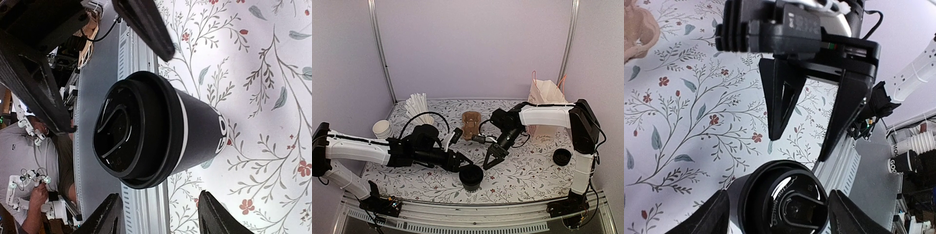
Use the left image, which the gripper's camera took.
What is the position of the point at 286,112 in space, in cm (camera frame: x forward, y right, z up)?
(12.8, 12.5, 0.3)

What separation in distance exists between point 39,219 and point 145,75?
3.216 ft

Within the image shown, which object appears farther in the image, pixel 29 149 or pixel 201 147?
pixel 29 149

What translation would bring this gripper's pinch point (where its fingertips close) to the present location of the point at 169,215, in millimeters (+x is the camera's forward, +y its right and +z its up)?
(129, 19, -100)

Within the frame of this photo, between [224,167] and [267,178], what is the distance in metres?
0.052

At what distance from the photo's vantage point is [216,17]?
7.67 inches

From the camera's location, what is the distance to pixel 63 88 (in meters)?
0.882

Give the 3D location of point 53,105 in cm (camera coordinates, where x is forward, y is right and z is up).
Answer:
(7.9, -5.6, 0.6)

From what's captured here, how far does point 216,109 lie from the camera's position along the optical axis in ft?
0.564

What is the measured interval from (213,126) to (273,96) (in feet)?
0.243

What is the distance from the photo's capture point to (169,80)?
0.833 ft

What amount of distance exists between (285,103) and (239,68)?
0.066 meters

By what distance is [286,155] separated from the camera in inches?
4.82

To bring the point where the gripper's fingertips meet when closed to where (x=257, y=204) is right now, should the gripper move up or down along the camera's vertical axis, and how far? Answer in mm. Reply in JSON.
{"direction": "down", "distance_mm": 40}

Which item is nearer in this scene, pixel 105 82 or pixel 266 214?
pixel 266 214

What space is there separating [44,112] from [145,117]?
0.177 ft

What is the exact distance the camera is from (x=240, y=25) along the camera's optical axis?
16.7cm

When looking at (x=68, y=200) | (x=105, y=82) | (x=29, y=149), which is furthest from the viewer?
(x=29, y=149)

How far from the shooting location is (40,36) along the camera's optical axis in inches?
3.65

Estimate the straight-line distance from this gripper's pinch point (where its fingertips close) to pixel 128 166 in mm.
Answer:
29

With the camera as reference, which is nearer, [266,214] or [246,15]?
[266,214]

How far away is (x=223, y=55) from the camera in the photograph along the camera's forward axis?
18.6 centimetres

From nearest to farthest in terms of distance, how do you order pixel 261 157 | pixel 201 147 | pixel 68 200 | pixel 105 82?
pixel 201 147 < pixel 261 157 < pixel 105 82 < pixel 68 200

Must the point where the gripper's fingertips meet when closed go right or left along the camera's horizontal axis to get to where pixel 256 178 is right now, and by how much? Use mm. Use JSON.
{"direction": "right", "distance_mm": 102}

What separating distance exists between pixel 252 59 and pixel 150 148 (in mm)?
151

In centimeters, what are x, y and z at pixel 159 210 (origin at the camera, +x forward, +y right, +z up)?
(24.1, 0.4, -15.4)

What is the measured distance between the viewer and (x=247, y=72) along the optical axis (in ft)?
0.530
